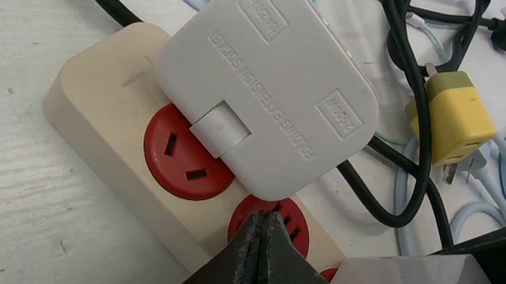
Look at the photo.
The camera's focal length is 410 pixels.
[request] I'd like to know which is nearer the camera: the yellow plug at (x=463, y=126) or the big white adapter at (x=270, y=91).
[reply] The big white adapter
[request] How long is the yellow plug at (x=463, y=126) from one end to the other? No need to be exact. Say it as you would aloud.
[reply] Five centimetres
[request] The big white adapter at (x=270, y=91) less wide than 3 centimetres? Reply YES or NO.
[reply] NO
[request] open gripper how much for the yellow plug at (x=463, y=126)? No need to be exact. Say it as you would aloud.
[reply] Three centimetres
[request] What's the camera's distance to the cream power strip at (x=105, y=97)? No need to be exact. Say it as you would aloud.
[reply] Thirteen centimetres
